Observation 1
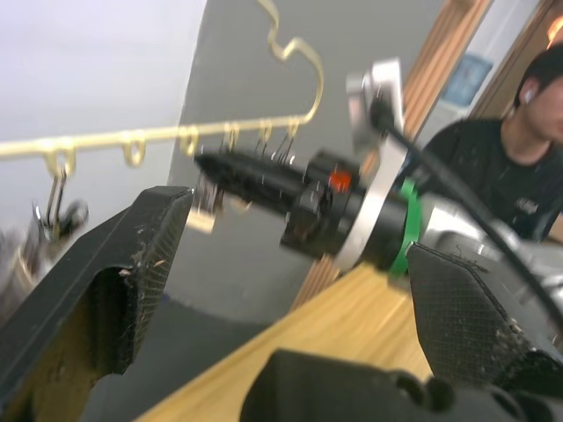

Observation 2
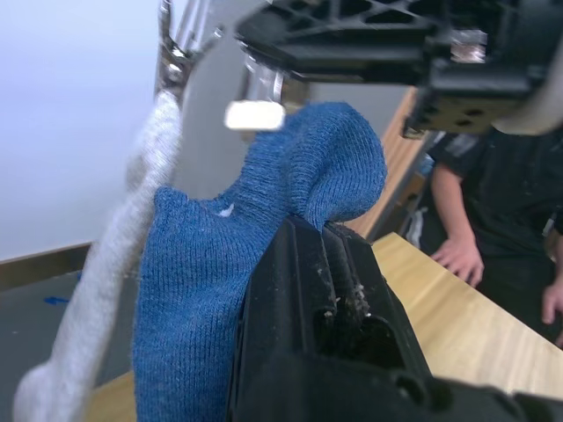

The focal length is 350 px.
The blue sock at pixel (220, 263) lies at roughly 90 millimeters from the camera.
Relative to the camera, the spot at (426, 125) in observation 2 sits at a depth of 126 millimeters.
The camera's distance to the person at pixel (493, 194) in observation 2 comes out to 886 millimeters.
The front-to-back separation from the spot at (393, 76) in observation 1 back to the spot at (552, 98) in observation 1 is 602 millimeters.
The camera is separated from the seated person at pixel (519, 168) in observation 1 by 870 millimeters.
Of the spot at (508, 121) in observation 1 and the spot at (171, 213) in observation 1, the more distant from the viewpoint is the spot at (508, 121) in observation 1.
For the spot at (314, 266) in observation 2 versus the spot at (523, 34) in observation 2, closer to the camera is the spot at (314, 266) in observation 2.
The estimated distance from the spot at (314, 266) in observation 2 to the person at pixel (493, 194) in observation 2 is 980 millimeters.
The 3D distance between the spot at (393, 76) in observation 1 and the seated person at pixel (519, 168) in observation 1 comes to 892 millimeters.
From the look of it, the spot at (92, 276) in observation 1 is 60 millimeters from the camera.
